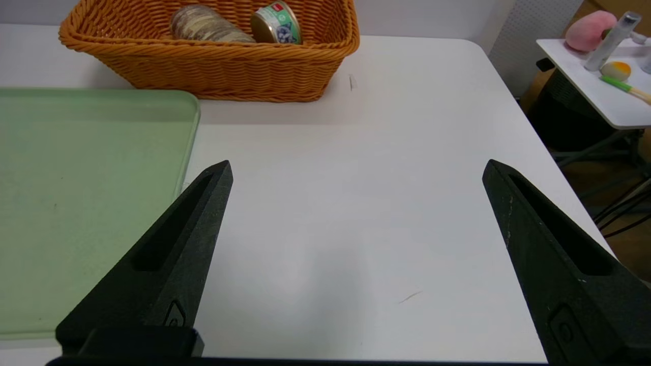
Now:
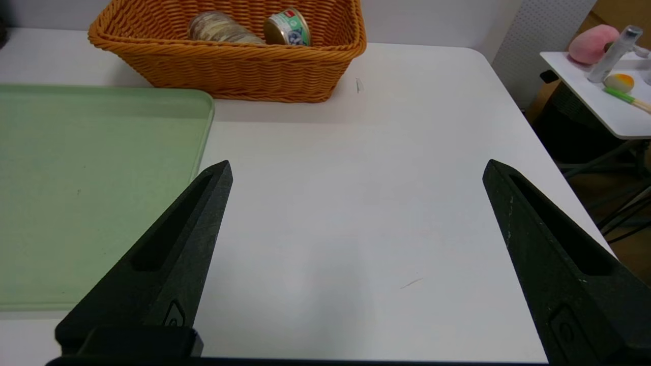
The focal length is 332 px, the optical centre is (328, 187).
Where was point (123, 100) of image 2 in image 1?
[103, 103]
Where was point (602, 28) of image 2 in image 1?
[600, 14]
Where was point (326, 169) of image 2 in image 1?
[319, 174]
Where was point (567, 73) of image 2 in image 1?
[564, 61]
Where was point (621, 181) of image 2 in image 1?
[615, 169]
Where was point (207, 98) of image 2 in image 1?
[192, 99]
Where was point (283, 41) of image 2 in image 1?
[271, 37]
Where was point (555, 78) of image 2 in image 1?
[551, 66]
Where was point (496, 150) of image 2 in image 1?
[495, 148]
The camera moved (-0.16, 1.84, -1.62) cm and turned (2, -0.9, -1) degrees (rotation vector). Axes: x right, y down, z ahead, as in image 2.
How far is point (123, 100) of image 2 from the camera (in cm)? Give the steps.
Same point in image 1: (103, 103)
Lens distortion: small
With the camera's turn undone = (103, 103) rotated by (-2, 0.9, 1) degrees = (114, 112)
Disparity in y = 112 - 100 = 12 px
Pixels from centre = 112 - 187 = -75 px
Depth = (focal length * move down - pixels from centre * move ahead) / disparity = (332 * 1.84 - (-75) * (-1.62)) / 12 = (610.88 - 121.5) / 12 = 489.38 / 12 = 40.8 cm
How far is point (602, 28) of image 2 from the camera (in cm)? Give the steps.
Same point in image 1: (600, 14)
Lens distortion: small
With the camera's turn undone = (600, 14) rotated by (-2, 0.9, 1) degrees = (607, 31)
Disparity in x = 607 - 602 = 5 px, too small to triangulate
Depth ≈ 100.4 cm
